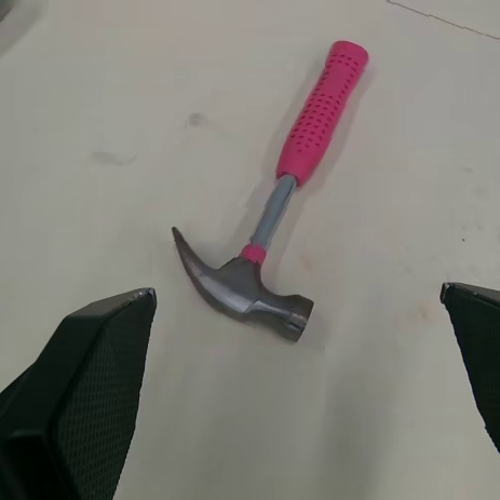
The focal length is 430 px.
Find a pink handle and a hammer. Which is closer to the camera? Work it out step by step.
Pink handle: pixel (310, 137), depth ≈ 23.1 cm
Hammer: pixel (232, 288), depth ≈ 19.2 cm
Compare the depths: 19.2 < 23.1
Closer: hammer
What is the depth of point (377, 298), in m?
0.20
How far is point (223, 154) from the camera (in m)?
0.23
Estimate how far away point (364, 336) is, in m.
0.19
